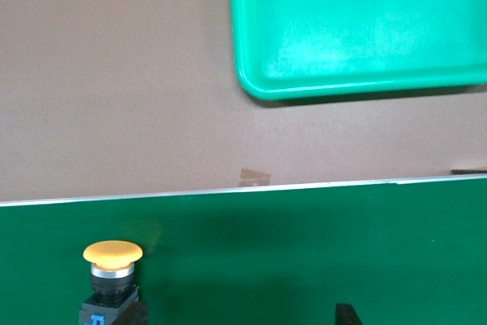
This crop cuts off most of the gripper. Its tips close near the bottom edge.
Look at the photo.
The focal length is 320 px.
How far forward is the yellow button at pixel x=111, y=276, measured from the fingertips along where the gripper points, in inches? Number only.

2.5

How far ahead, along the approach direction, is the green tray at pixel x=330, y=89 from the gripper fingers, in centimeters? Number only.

12.4

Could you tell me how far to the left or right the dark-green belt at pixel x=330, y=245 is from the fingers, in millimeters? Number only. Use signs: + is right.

60

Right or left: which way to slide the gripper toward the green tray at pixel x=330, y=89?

right

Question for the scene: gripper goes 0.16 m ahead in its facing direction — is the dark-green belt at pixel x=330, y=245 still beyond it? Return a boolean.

False

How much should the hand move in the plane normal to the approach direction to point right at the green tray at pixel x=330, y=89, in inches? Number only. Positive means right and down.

(2.6, -5.4)

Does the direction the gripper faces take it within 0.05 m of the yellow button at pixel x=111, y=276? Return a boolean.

False

